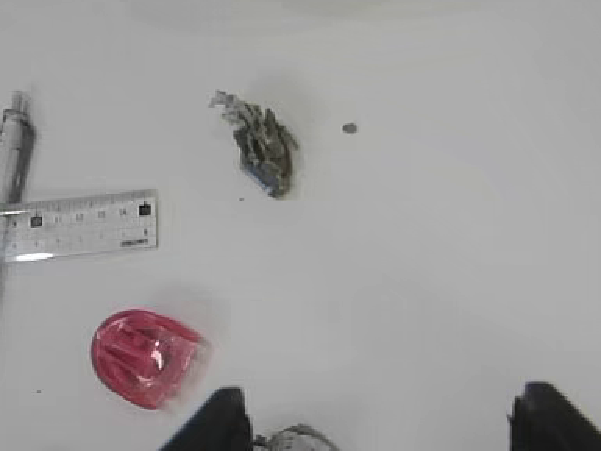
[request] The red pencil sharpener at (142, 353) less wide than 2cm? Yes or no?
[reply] no
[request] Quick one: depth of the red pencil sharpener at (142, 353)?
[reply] around 33cm
